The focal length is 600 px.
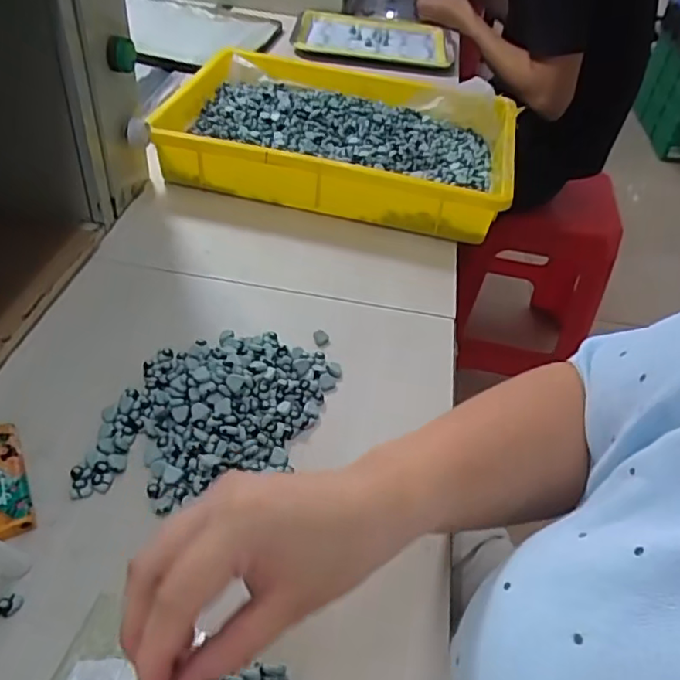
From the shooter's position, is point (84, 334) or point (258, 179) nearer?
point (84, 334)

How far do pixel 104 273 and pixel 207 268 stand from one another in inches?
3.46

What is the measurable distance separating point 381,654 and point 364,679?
0.052 feet

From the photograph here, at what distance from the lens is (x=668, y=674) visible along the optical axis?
7.84 inches

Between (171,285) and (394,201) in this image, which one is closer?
(171,285)

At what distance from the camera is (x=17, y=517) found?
351 millimetres

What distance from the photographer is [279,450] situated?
0.402 m

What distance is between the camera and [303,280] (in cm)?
53.8

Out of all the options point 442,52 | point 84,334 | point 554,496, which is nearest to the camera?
point 554,496

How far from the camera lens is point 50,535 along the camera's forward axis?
35.2cm

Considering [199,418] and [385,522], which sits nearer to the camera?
[385,522]

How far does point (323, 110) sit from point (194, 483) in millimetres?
521

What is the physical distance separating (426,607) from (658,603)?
0.160 m

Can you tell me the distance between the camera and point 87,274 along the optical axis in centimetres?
51.8

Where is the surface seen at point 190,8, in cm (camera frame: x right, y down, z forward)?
(-26.4, -58.7, 106.4)

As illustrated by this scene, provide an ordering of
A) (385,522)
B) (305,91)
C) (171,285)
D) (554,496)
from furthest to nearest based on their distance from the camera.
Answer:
(305,91) > (171,285) > (554,496) > (385,522)

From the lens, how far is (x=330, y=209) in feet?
2.032

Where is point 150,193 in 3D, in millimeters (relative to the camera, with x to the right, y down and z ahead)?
(-196, -151, 621)

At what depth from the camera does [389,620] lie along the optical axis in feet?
1.126

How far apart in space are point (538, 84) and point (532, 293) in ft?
2.842

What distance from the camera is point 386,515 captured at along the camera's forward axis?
0.267m

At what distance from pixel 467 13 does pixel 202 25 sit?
1.550ft

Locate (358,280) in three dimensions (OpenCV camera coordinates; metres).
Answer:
(0.016, -0.053, 0.541)
